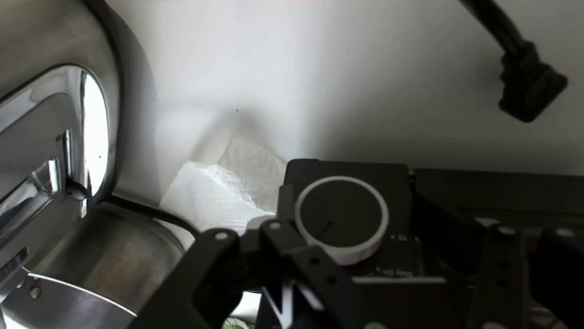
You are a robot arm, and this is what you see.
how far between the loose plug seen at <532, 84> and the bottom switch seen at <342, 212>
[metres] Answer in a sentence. The 3D distance between the loose plug seen at <532, 84> and the bottom switch seen at <342, 212> comes to 0.100 m.
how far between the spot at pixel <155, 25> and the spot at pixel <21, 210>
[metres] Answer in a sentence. The 3D distance between the spot at pixel <155, 25> and the spot at pixel <21, 210> comes to 0.116 m.
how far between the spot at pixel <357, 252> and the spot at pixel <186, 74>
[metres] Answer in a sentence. The 3D distance between the spot at pixel <357, 252> and the spot at pixel <186, 74> comes to 0.142 m.
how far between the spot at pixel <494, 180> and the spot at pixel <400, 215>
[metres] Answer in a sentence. The 3D distance between the spot at pixel <494, 180> and the spot at pixel <400, 215> comes to 0.059 m.
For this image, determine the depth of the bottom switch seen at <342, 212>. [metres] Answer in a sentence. Looking through the camera, the bottom switch seen at <342, 212> is about 0.158 m away.
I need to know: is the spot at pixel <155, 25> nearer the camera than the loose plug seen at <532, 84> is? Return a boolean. False
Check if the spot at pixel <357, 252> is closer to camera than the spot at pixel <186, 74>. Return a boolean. True
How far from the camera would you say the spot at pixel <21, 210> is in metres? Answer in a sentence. The spot at pixel <21, 210> is at a depth of 0.166 m.
